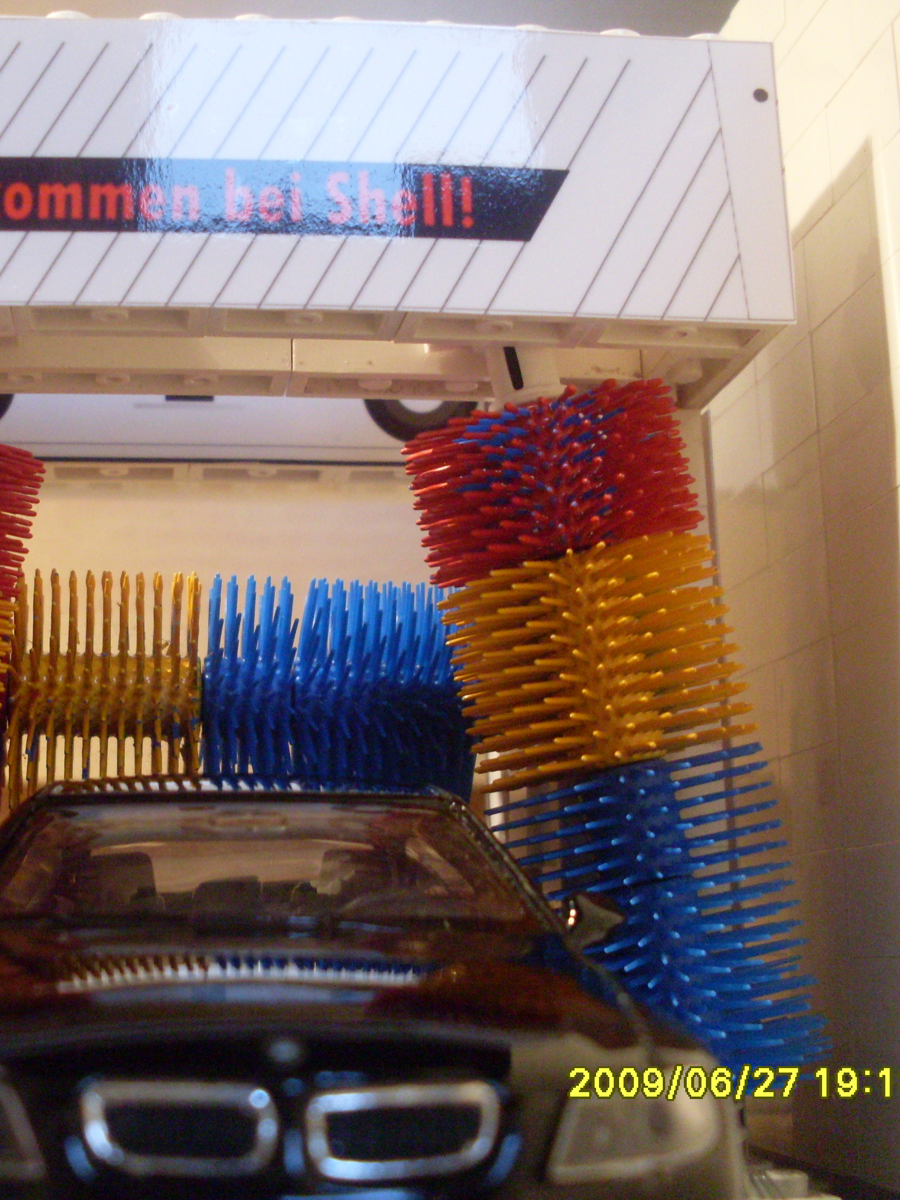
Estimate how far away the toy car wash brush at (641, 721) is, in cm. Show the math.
Opposite edges: (567, 390), (732, 1063)
Actual span across the view ≈ 6.0 cm
Apparent span = sqrt((732 - 567)^2 + (1063 - 390)^2) = 693 px
Focal length ≈ 1760 px
Depth = focal length * actual span / apparent span = 1760 * 6.0 / 693 = 15.2 cm
